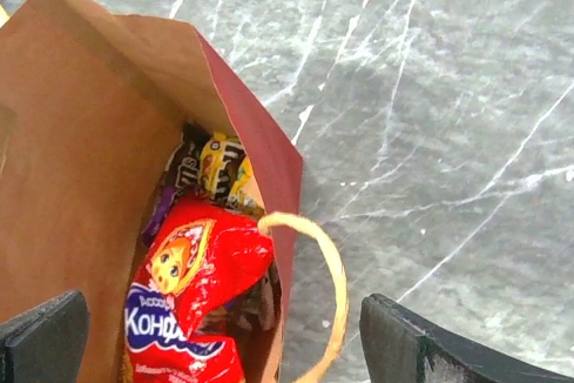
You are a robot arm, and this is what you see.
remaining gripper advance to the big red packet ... 3.4 inches
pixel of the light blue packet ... no light blue packet visible
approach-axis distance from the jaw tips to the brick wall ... not in this picture
